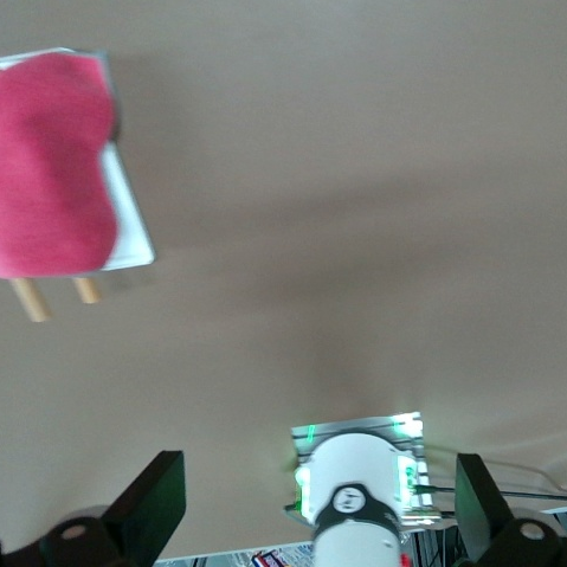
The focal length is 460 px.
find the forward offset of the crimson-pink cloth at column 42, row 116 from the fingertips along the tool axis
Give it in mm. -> 260 millimeters
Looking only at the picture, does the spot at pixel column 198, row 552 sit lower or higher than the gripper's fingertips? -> Lower
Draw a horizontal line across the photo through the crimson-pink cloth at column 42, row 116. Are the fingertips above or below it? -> Below
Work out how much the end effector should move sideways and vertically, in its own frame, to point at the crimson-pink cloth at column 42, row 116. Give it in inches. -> Left: 10.5 inches and up: 7.6 inches
